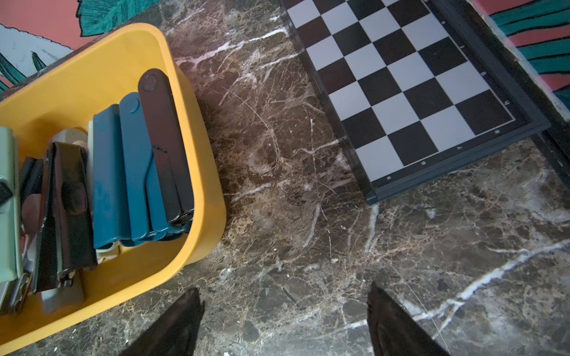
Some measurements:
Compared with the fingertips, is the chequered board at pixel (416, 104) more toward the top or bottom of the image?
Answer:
top
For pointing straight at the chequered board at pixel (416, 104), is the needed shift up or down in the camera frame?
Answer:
up
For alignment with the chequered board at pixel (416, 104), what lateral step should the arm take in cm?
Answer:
right 11.0 centimeters
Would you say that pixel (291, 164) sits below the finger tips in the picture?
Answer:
no
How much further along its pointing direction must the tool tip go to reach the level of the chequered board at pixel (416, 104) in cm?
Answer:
about 11.3 centimeters
